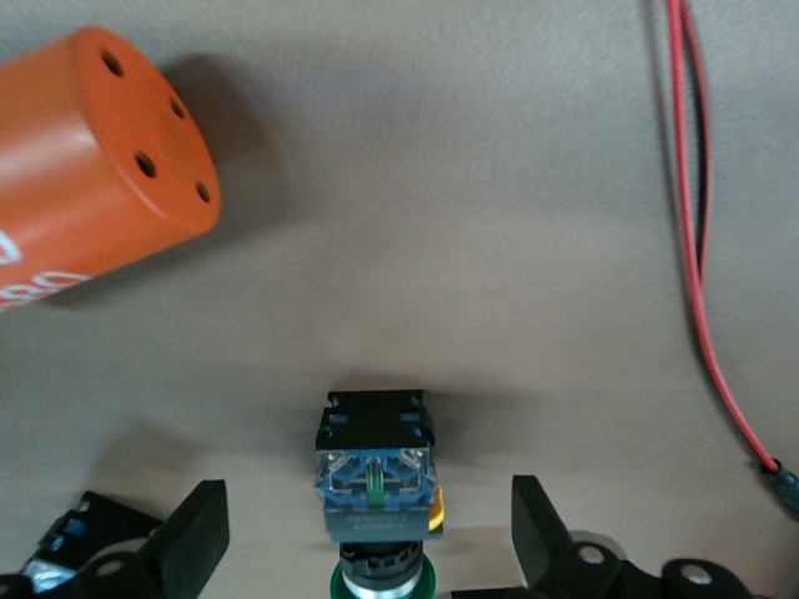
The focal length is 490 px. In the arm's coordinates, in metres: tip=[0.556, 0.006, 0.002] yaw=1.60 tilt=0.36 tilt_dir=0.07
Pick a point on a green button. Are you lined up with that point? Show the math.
Green button: pixel (373, 492)
Spot straight below the gripper: (373, 487)
Offset right in the picture: about 0.001 m
Offset up in the picture: about 0.016 m
Picture right, in the arm's axes = (cos(yaw), sin(yaw)) = (cos(1.60), sin(1.60)) = (-0.029, 1.000)
Picture up, in the arm's axes = (-sin(yaw), cos(yaw)) = (-1.000, -0.029)
Move = offset right * picture right + offset up * picture up = 0.001 * (-0.029, 1.000) + 0.016 * (-1.000, -0.029) = (-0.016, 0.001) m
Goal = tip + move = (0.556, 0.006) + (-0.016, 0.001) = (0.540, 0.007) m
Length of the move = sqrt((-0.016)^2 + 0.001^2) = 0.016 m
Lined up (within 0.02 m)? 0.016 < 0.02, so yes
